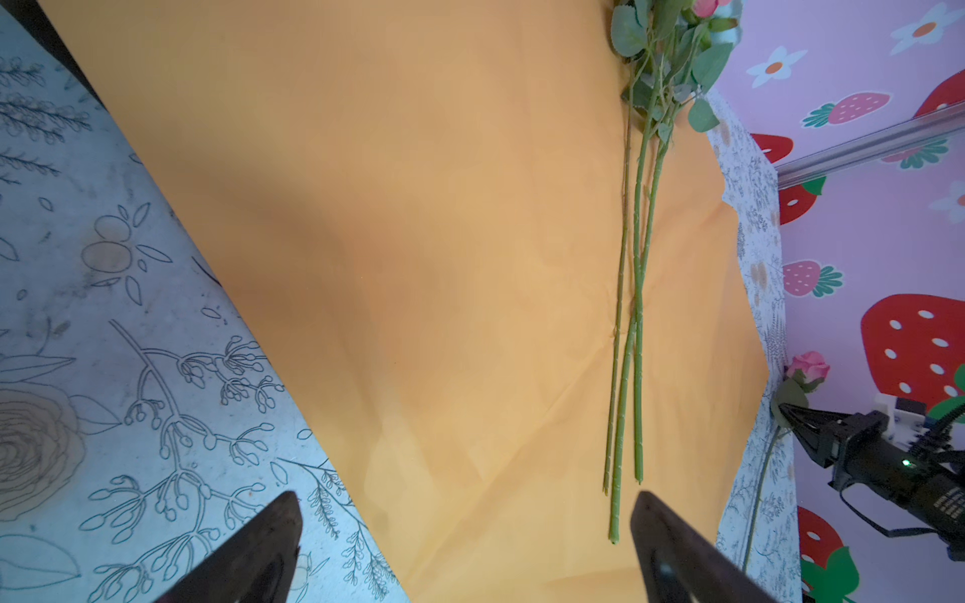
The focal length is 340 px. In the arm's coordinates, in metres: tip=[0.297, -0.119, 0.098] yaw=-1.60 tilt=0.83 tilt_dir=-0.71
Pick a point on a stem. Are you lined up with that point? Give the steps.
Stem: at (628, 348)
Where the gripper would land if lowered straight down: (365, 451)
Error right in the image ≈ 0.233 m
Error up in the image ≈ 0.053 m
Image right, in the arm's axes = (cos(yaw), sin(yaw)) = (cos(-1.60), sin(-1.60)) = (-0.029, -1.000)
Image up, in the arm's axes = (-sin(yaw), cos(yaw)) = (1.000, -0.029)
Move = error right × image right + error up × image up = 0.233 × (-0.029, -1.000) + 0.053 × (1.000, -0.029) = (0.046, -0.235) m
Target = tip + move = (0.297, -0.119) + (0.046, -0.235) = (0.343, -0.354) m
Distance to move = √(0.046² + (-0.235)²) = 0.239 m
Lined up (within 0.02 m)? 0.239 ≥ 0.02, so no
